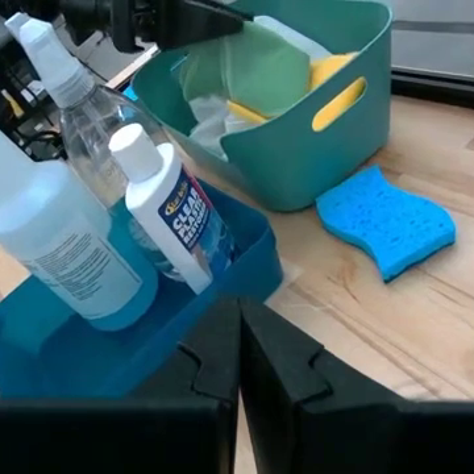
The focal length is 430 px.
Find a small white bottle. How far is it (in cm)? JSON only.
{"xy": [169, 206], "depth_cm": 29.0}
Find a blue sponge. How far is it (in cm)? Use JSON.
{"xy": [389, 221], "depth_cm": 34.5}
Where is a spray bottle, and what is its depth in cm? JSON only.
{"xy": [46, 217], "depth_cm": 32.9}
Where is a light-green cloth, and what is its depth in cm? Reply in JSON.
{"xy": [245, 66], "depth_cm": 41.2}
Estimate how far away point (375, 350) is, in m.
0.300
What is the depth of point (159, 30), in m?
0.407
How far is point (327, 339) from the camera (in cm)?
32.2
